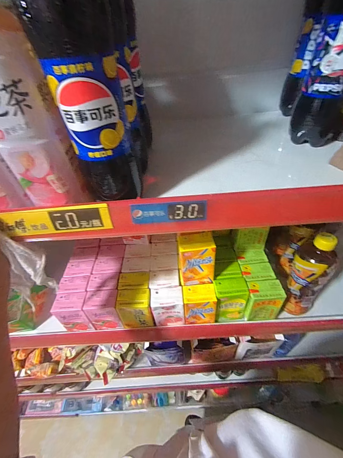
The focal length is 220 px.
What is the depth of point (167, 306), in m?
0.439
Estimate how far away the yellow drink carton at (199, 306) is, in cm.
46.1
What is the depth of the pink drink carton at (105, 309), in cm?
47.1
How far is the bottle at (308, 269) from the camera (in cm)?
42.6
